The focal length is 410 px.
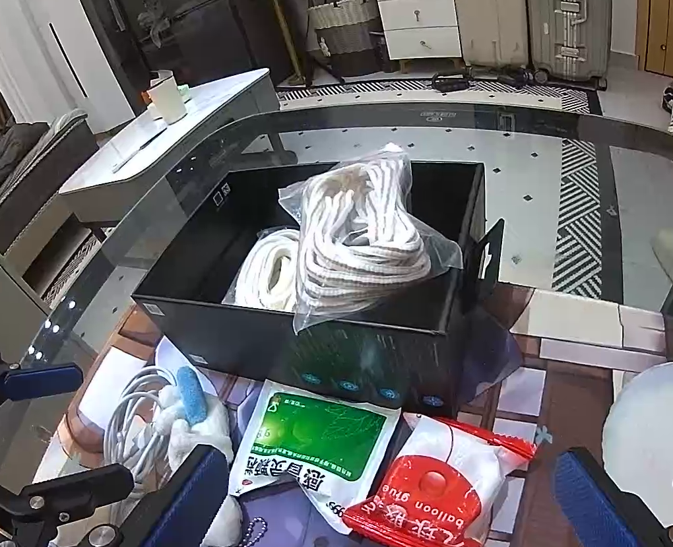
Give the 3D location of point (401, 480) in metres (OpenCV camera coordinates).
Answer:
(0.026, 0.085, 0.151)

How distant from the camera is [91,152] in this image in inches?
64.26

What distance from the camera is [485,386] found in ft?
0.638

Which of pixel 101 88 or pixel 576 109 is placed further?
pixel 101 88

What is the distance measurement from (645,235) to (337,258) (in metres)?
0.917

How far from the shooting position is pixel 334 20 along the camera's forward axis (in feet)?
5.646

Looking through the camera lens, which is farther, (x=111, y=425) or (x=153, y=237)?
(x=153, y=237)

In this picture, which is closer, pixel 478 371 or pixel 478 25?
pixel 478 371

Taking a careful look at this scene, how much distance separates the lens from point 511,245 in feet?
2.758

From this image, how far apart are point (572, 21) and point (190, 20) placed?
6.297 ft

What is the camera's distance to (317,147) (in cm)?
54.5

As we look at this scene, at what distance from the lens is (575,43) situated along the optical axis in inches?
48.90

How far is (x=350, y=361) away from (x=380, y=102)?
1.369 feet

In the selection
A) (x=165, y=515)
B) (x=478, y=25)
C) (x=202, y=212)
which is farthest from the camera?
(x=478, y=25)

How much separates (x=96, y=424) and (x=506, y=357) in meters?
0.290

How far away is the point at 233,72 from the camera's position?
81.40 inches

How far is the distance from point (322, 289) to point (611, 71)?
2.132 meters

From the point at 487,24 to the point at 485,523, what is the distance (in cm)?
181.0

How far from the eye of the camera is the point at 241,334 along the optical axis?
196 millimetres

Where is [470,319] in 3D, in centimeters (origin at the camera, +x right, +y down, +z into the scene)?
(7.0, 2.3, 20.4)

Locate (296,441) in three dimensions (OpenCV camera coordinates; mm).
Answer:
(-21, 82, 188)

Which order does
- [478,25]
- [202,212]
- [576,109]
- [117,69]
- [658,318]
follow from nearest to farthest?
[658,318]
[202,212]
[576,109]
[478,25]
[117,69]

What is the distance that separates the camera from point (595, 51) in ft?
4.016
